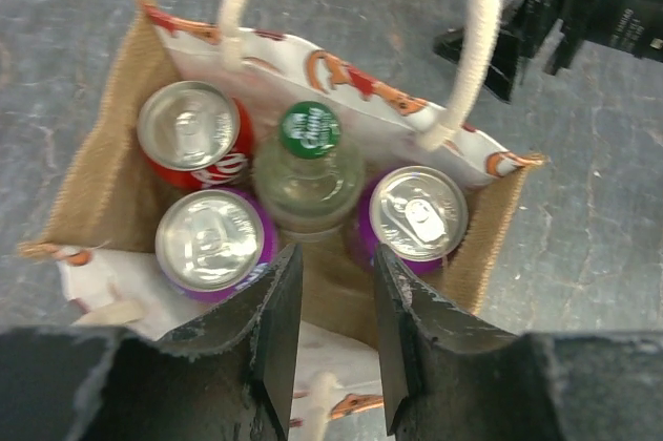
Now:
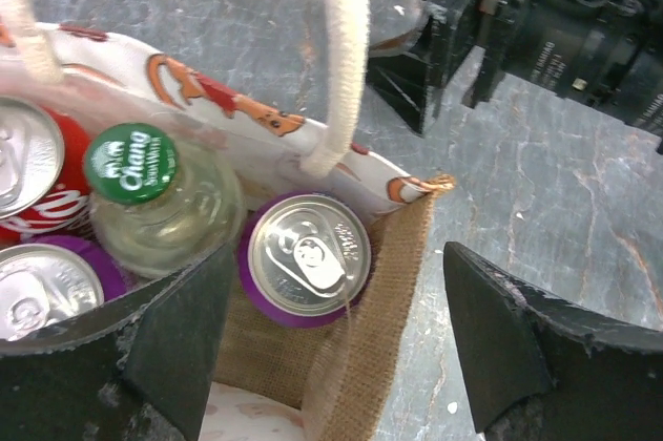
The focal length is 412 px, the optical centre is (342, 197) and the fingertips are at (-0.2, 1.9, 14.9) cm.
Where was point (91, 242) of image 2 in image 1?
[249, 192]
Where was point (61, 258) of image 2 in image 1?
[232, 202]
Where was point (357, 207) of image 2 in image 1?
[457, 178]
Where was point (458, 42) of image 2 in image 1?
[547, 17]
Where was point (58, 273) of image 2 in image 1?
[230, 213]
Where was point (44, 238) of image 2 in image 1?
[219, 188]
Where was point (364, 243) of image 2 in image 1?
[461, 208]
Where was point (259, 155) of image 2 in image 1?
[377, 133]
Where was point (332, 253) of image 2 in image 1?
[436, 213]
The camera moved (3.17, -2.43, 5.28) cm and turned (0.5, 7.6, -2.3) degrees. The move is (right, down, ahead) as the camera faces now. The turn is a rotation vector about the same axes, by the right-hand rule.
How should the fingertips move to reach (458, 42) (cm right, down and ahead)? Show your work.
Same point in image 1: (547, 17)
Lens distortion: small, but there's too little parallax to triangulate reliably
Depth ≈ 19.4 cm
Right of the camera = (x - centre x) × depth / focal length = (458 - 342) × 19.4 / 412 = 5.5 cm
Down from the camera = (y - centre y) × depth / focal length = (42 - 197) × 19.4 / 412 = -7.3 cm
Offset = (right, down, depth) - fingertips = (5.5, -7.3, 19.4) - (-0.2, 1.9, 14.9) = (5.7, -9.2, 4.5) cm
Would the fingertips close on that exact spot? no
